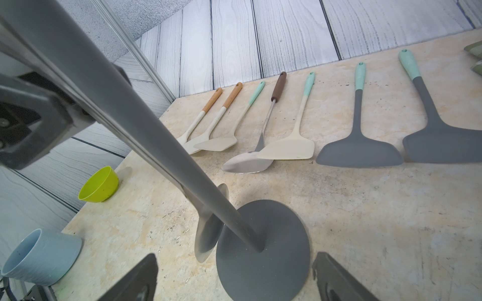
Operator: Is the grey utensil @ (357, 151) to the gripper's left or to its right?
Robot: right
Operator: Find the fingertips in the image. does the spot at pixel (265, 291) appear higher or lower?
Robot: lower
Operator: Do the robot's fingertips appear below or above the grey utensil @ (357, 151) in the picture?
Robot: below
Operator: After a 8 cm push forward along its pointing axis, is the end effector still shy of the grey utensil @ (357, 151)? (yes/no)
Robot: yes
